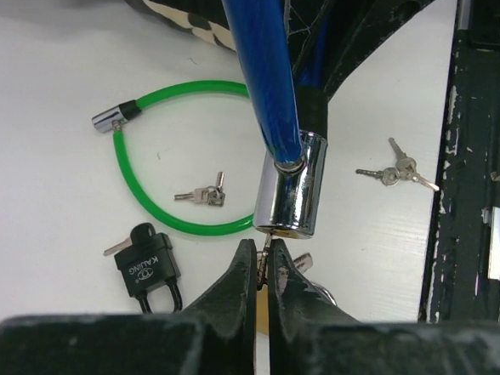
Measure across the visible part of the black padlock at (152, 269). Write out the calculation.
Real size ≈ 5.4 cm
Edge pixels: (123, 277), (175, 263)
Size in the image = √((175 - 123)² + (277 - 263)²) = 54 px
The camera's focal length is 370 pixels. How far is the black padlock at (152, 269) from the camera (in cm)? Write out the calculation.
Distance = focal length · real size / size in the image = 370 · 5.4 / 54 = 37.0 cm
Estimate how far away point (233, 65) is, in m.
0.459
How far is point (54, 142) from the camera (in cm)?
46.6
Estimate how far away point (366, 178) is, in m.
0.384
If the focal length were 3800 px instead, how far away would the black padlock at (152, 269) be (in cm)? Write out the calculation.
Distance = focal length · real size / size in the image = 3800 · 5.4 / 54 = 380.0 cm
